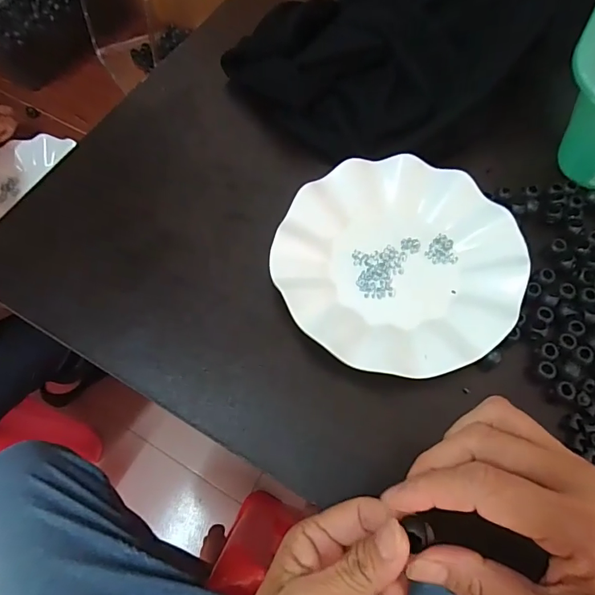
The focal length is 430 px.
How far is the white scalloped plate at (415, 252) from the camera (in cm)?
33.8
